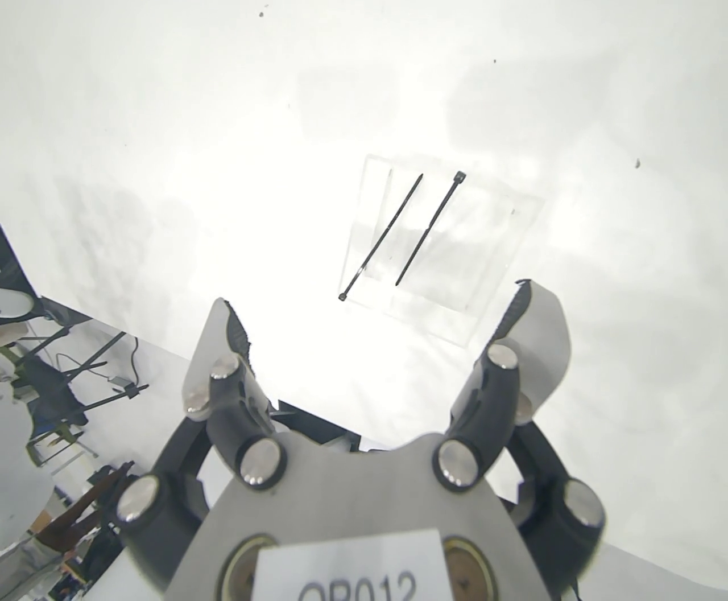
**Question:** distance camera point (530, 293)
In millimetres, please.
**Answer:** 94 millimetres

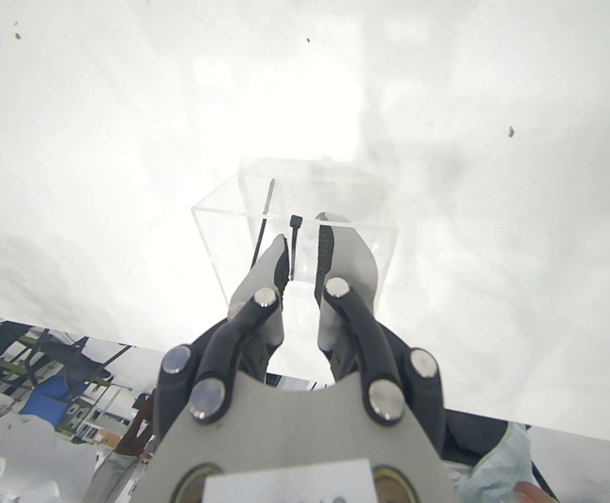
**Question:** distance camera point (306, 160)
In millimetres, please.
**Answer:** 123 millimetres

